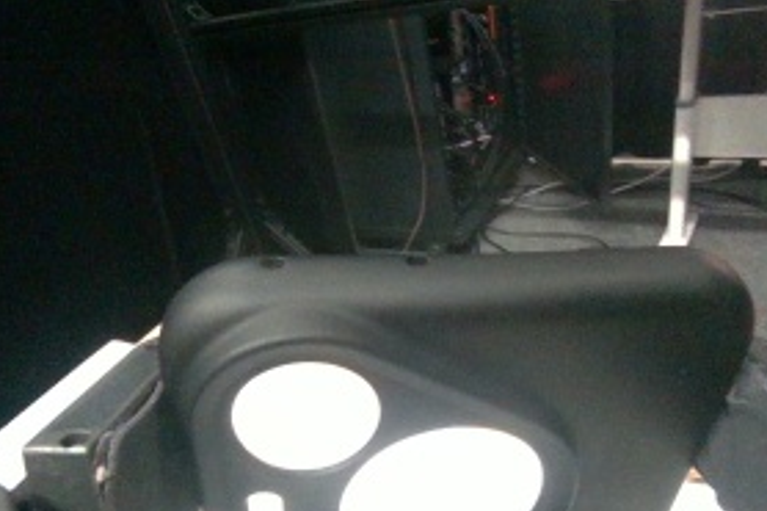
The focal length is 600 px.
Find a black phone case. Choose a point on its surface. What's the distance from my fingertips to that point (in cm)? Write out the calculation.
Where the fingertips would meet: pixel (437, 362), depth ≈ 11.2 cm
Black phone case: pixel (456, 468), depth ≈ 8.4 cm
Ahead = object depth - fingertip depth = 8.4 - 11.2 = -2.8 cm
Right of the fingertips ≈ 0.0 cm
Down from the fingertips ≈ 1.3 cm
Straight-line distance = √(ahead² + right² + down²) = √((-2.8)² + 0.0² + 1.3²) = 3.1 cm
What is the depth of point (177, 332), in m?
0.07
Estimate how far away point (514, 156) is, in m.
2.07
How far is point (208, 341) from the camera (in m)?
0.07
